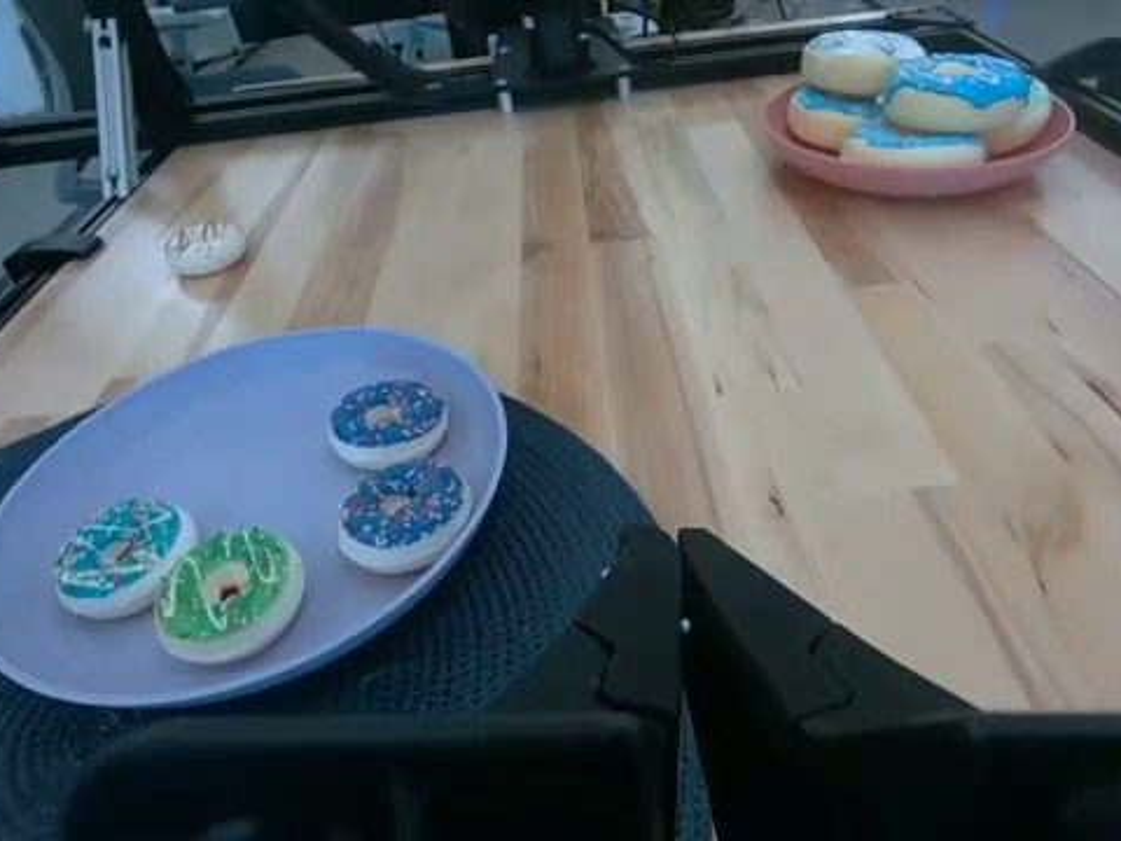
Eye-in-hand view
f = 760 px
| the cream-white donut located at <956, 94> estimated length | 0.08 meters. |
